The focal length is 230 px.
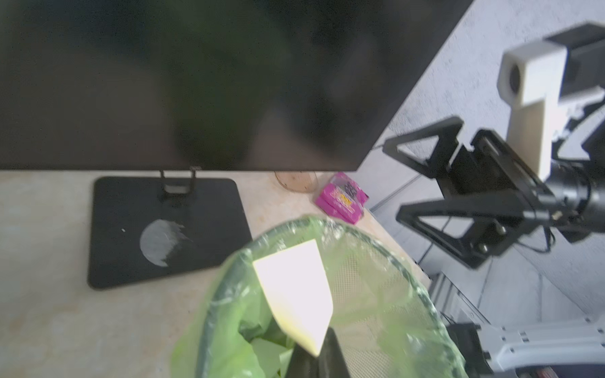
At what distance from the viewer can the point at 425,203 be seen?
171mm

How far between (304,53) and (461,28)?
1.621 ft

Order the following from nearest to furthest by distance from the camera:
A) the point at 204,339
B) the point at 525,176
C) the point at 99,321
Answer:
the point at 204,339 → the point at 525,176 → the point at 99,321

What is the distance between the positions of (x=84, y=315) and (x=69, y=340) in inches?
1.10

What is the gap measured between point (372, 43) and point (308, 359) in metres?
0.33

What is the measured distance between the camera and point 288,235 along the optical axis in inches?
8.68

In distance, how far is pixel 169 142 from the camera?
27.8 centimetres

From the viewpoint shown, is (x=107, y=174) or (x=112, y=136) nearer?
(x=112, y=136)

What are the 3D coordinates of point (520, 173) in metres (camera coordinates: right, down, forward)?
(0.166, -0.011, 0.170)

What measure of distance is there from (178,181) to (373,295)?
0.40 m

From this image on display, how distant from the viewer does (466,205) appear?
0.16m

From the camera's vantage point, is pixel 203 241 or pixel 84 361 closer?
pixel 84 361

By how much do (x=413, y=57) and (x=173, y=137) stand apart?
35.1 cm

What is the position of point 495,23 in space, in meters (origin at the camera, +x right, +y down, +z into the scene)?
(0.420, -0.337, 0.501)

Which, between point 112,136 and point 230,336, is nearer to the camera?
point 230,336

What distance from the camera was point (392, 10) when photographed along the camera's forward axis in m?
0.28

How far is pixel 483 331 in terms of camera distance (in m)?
0.41

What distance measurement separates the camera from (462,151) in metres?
0.24

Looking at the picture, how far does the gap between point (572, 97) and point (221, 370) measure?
0.909ft

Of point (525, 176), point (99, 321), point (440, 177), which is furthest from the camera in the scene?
point (99, 321)

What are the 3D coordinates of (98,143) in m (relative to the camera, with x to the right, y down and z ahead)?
(-0.215, -0.044, 0.247)

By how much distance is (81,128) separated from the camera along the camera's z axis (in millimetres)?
229

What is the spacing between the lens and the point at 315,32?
0.841ft
